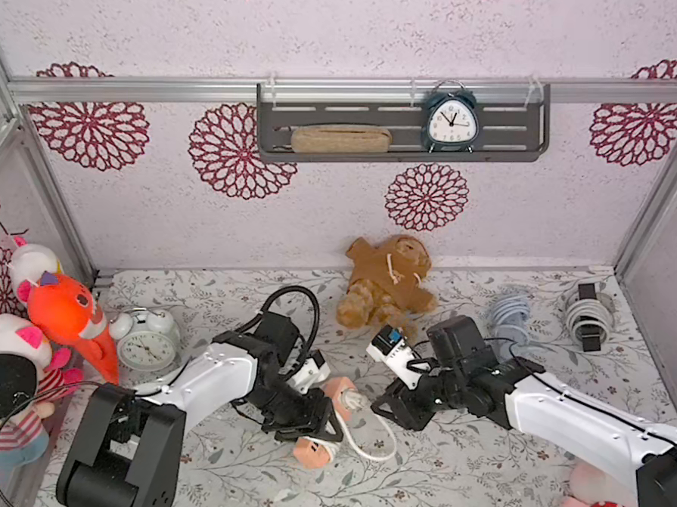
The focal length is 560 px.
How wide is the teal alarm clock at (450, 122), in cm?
9.9
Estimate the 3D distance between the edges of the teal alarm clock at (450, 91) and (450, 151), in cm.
9.6
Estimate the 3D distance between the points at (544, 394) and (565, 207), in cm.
69.4
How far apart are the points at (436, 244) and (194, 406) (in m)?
0.805
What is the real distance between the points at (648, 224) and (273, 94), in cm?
79.7
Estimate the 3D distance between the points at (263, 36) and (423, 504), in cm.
79.2
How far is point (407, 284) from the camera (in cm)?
113.7
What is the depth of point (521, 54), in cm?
92.3
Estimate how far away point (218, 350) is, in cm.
68.5
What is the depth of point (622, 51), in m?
0.920
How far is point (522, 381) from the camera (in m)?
0.643
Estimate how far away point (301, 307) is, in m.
1.180
